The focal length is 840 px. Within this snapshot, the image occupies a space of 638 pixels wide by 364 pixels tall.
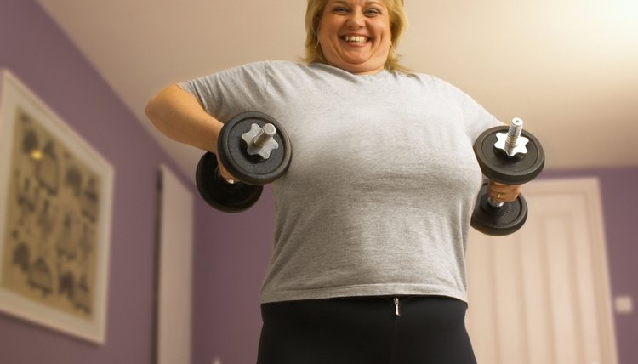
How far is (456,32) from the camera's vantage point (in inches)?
150

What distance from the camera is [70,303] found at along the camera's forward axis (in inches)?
139

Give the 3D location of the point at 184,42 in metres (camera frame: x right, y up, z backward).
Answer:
(-0.61, 0.63, -3.82)

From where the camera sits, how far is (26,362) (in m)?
3.16

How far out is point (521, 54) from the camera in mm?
4035

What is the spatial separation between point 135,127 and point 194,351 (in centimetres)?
163

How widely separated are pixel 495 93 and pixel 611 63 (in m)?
0.62

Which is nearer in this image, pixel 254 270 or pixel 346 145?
pixel 346 145

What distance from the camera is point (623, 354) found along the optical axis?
5285mm

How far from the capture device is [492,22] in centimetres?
371

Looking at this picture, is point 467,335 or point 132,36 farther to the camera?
point 132,36

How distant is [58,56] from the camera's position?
11.9ft

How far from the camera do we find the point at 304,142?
1091 millimetres

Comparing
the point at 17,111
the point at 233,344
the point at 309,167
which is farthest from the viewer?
the point at 233,344

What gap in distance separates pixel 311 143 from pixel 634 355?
4.78 metres

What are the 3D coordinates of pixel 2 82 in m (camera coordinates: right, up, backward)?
(-1.12, 0.35, -2.99)

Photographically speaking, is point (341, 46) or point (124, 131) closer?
point (341, 46)

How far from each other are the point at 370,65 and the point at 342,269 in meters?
0.34

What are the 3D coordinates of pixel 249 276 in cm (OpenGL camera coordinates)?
(-46, -62, -554)

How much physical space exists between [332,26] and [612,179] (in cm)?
479

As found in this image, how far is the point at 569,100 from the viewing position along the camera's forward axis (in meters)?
4.58

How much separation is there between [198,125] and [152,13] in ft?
8.61

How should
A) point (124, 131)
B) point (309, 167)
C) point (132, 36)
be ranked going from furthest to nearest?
1. point (124, 131)
2. point (132, 36)
3. point (309, 167)
